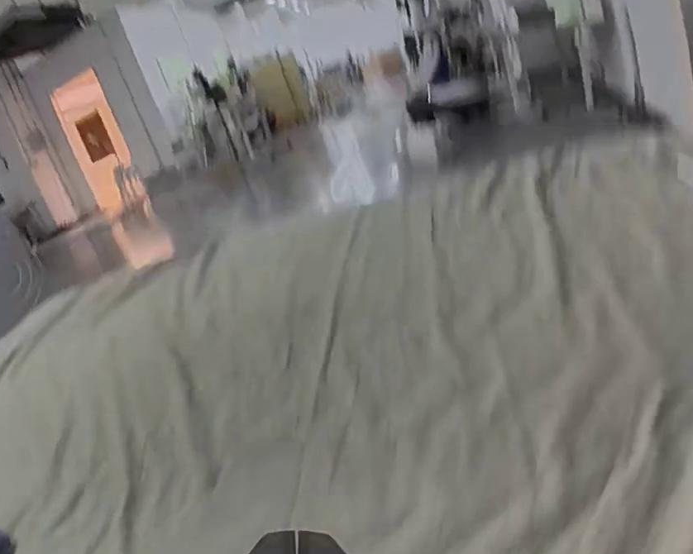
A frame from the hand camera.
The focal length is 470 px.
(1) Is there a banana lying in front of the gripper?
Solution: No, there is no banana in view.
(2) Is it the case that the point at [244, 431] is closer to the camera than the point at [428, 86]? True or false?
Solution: true
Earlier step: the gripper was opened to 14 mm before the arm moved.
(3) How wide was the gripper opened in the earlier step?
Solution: 14 mm
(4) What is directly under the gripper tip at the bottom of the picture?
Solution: A wrinkled pale green sheet
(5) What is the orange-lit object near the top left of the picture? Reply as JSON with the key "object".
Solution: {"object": "door"}
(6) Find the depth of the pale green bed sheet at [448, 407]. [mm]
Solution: 430 mm
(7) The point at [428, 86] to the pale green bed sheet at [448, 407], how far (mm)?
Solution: 3939 mm
